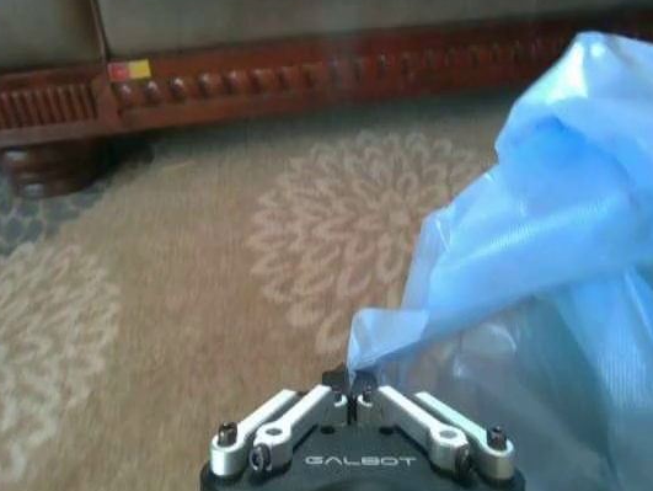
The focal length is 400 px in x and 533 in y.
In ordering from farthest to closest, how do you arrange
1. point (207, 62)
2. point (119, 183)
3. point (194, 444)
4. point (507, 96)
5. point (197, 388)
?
1. point (507, 96)
2. point (119, 183)
3. point (207, 62)
4. point (197, 388)
5. point (194, 444)

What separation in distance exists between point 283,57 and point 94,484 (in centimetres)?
47.8

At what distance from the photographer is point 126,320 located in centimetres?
48.3

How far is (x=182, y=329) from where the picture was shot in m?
0.471

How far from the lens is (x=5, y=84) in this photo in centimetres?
55.8

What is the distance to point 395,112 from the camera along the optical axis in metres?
0.827

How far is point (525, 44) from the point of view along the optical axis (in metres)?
0.671

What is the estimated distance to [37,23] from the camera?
0.535 meters

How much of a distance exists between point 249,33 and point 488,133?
0.460 m

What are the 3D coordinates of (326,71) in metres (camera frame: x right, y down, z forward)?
(0.000, -0.205, 0.632)

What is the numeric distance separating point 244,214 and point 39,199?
35.0 centimetres

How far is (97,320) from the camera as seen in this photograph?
0.484 meters

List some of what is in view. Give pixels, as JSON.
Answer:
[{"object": "bag", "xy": [568, 270]}]

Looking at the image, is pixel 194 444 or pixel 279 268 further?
pixel 279 268

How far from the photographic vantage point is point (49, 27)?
1.770 feet

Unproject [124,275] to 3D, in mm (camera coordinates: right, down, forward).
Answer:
(-270, 30, 536)

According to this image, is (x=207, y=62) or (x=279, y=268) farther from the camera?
(x=207, y=62)

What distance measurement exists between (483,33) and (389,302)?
1.296 feet
